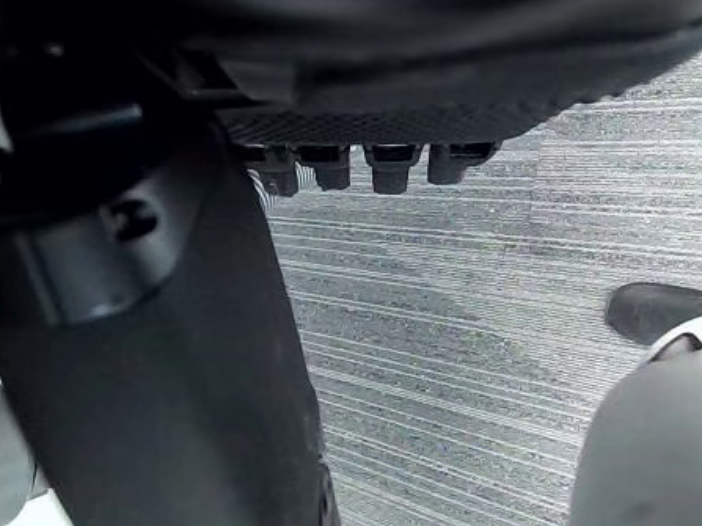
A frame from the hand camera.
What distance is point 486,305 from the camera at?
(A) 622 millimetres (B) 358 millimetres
A
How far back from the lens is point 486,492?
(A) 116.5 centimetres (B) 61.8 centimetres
B
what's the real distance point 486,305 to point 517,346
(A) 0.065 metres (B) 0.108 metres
A
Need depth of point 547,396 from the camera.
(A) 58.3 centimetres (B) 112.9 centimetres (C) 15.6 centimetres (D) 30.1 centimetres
A
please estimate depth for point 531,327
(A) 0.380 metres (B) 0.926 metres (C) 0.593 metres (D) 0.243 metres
C
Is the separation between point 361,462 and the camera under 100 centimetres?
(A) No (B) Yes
B
